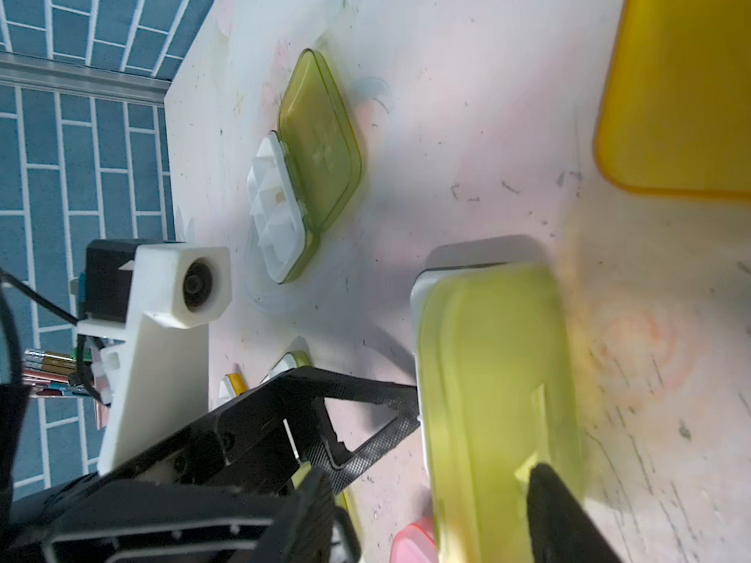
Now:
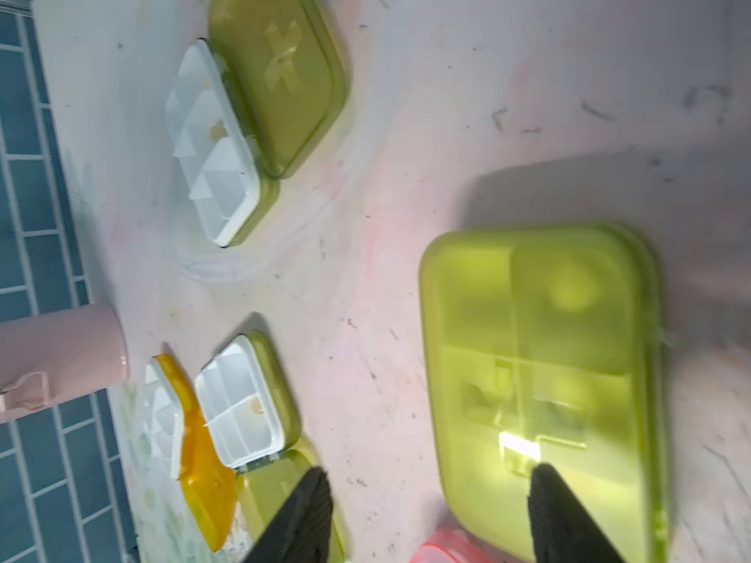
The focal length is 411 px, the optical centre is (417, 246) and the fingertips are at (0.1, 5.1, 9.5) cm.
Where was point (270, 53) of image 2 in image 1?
[317, 141]
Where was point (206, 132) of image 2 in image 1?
[272, 197]
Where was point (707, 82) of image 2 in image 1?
[569, 170]
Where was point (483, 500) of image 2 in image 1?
[458, 488]
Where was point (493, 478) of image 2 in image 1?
[465, 469]
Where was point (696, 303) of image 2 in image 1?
[574, 322]
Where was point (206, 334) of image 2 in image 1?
[266, 354]
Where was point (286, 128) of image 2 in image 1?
[324, 195]
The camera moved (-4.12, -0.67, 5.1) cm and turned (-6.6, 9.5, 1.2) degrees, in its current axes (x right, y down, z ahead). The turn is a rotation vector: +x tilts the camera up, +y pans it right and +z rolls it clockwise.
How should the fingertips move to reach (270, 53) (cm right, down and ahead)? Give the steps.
Match in image 1: (317, 141)
Lens distortion: small
Corrected for the turn = (317, 141) rotated by (6.6, -9.5, -1.2) degrees = (232, 84)
Parallax in x = 232 - 270 = -38 px
Pixels from centre = 232 - 417 = -185 px
Depth = (focal length * move right - pixels from centre * move ahead) / parallax = (411 * (-4.12) - (-185) * 5.1) / (-38) = (-1693.32 - (-943.5)) / (-38) = -749.82 / (-38) = 19.7 cm
Right of the camera ~ -7.1 cm
Down from the camera ~ -8.7 cm
From the fingertips = (right, down, depth) - fingertips = (-7.1, -8.7, 19.7) - (0.1, 5.1, 9.5) = (-7.2, -13.8, 10.2) cm
Between the fingers? no
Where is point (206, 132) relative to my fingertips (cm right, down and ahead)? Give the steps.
Match in image 1: (272, 197)
Lens distortion: small
Corrected for the turn = (272, 197) rotated by (6.6, -9.5, -1.2) degrees = (184, 146)
Parallax in x = 184 - 206 = -22 px
Pixels from centre = 184 - 417 = -233 px
Depth = (focal length * move right - pixels from centre * move ahead) / parallax = (411 * (-4.12) - (-233) * 5.1) / (-22) = (-1693.32 - (-1188.3)) / (-22) = -505.02 / (-22) = 23.0 cm
Right of the camera ~ -11.9 cm
Down from the camera ~ -6.0 cm
From the fingertips = (right, down, depth) - fingertips = (-11.9, -6.0, 23.0) - (0.1, 5.1, 9.5) = (-12.0, -11.1, 13.5) cm
Between the fingers? no
